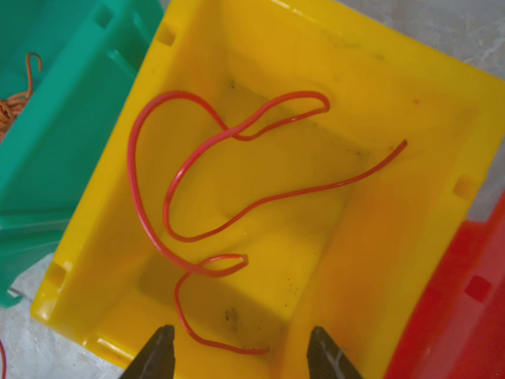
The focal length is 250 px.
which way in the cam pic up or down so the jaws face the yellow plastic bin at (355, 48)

up

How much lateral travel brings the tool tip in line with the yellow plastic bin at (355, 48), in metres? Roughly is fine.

0.04 to the right

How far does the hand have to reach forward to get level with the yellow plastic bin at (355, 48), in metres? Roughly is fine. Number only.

0.04

